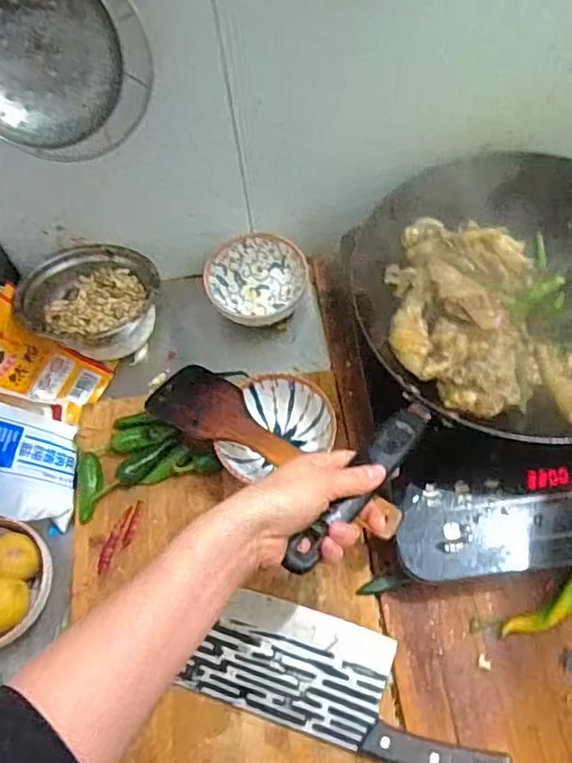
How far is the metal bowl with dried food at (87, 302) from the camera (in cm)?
69.0
